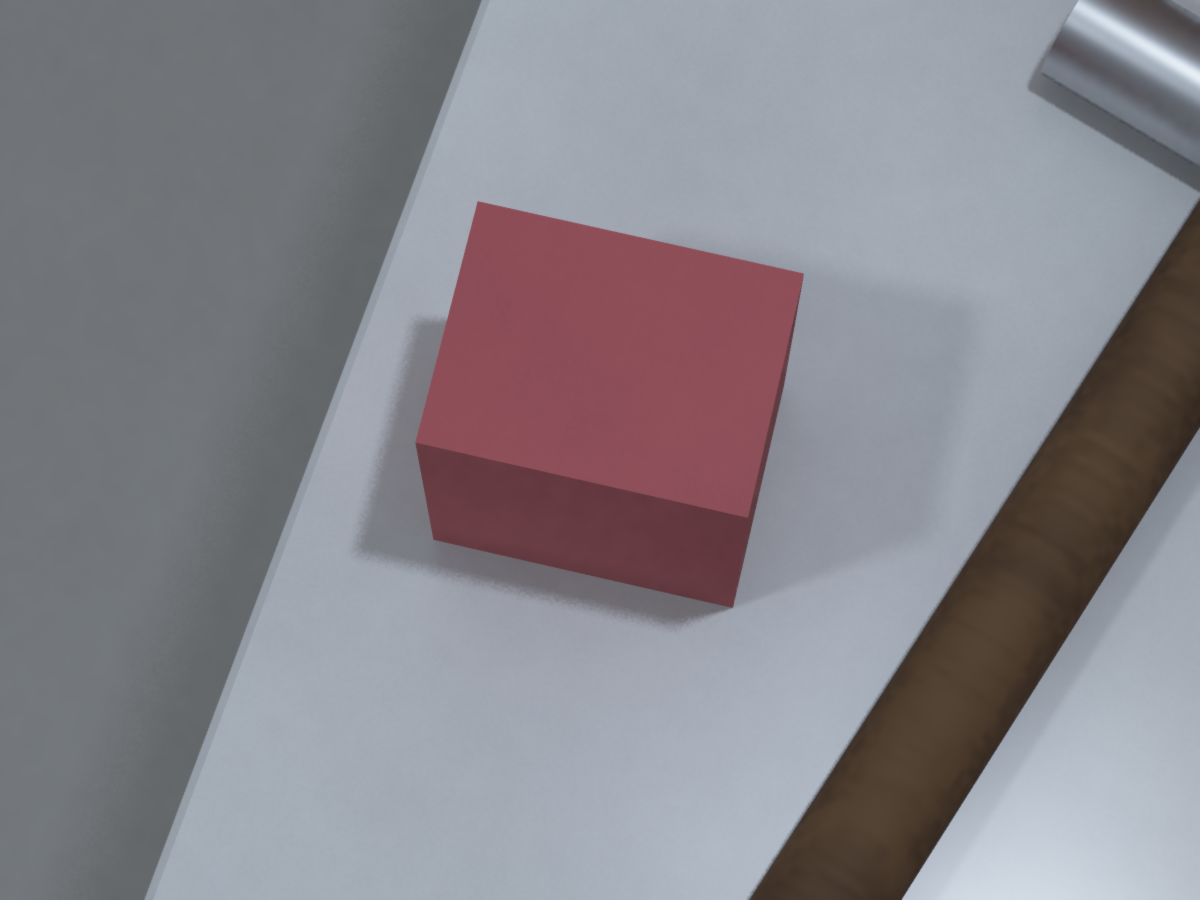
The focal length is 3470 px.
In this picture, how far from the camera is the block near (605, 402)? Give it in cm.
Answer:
About 64.4 cm.
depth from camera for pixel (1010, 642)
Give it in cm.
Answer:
68.1 cm or so.
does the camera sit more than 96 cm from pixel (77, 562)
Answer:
yep
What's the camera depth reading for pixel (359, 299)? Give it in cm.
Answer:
Pixel (359, 299) sits about 156.8 cm away.
